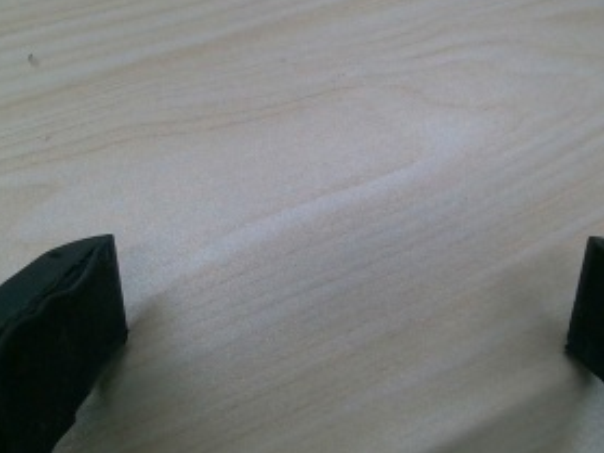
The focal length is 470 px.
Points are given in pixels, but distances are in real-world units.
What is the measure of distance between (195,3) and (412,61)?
0.07 metres

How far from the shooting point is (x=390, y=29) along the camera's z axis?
139mm

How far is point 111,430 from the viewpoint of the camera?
0.306ft

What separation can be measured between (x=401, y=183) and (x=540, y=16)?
75 mm

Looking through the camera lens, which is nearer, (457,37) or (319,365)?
(319,365)

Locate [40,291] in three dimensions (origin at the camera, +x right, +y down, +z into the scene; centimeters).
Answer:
(-3.8, 0.9, 6.8)

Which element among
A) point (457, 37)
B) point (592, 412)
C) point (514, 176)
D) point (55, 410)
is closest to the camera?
point (55, 410)

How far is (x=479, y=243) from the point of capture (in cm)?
10.9

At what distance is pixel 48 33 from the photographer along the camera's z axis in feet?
0.46

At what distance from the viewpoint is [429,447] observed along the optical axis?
0.09 meters

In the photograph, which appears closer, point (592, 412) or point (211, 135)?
point (592, 412)

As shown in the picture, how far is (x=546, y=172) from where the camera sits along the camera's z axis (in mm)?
117

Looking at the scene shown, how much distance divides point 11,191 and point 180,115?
46 mm

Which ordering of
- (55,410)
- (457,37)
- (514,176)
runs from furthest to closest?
(457,37)
(514,176)
(55,410)

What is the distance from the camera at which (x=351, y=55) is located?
13.5 cm

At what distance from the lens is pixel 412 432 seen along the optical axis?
0.09 metres

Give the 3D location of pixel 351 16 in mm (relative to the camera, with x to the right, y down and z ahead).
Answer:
(15, -63, 142)

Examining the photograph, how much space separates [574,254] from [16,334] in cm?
11.1

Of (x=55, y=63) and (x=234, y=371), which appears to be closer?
(x=234, y=371)

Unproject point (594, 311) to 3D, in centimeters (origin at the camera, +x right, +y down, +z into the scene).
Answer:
(5.1, 1.5, 8.1)

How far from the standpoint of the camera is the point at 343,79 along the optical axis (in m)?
0.13

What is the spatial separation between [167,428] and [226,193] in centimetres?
5.4

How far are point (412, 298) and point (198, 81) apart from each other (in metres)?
0.08
